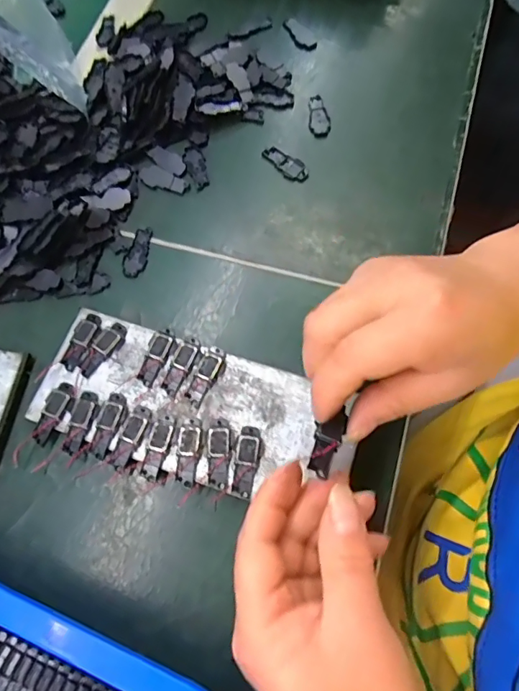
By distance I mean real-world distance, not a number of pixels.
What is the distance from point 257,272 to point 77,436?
6.18 inches

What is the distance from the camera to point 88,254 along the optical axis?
325mm

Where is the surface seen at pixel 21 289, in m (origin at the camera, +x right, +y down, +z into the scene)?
(-0.168, -0.039, 0.320)

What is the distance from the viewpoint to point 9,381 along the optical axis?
0.289m

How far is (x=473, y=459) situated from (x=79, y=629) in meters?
0.256

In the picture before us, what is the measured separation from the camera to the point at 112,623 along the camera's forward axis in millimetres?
246

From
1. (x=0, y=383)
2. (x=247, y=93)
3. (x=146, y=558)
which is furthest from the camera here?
(x=247, y=93)

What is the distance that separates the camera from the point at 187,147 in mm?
357

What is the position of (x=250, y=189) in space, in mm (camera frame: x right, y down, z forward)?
(-7, -117, 340)

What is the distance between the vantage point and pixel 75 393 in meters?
0.283

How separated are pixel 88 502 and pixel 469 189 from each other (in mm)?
676

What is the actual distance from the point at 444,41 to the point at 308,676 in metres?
0.451

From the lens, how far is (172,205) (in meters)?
0.340

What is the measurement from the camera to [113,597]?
250 millimetres

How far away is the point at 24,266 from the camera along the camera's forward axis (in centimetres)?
32.0

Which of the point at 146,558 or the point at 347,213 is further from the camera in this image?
the point at 347,213

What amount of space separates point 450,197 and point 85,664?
0.351 metres

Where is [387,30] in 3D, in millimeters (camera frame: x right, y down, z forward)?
(109, -268, 386)

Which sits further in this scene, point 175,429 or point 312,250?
point 312,250

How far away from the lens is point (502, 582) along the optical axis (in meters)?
0.228

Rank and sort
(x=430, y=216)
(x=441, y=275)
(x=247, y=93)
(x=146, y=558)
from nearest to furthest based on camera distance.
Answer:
(x=441, y=275) < (x=146, y=558) < (x=430, y=216) < (x=247, y=93)

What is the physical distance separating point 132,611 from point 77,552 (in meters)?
0.046

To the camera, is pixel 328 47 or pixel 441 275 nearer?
pixel 441 275
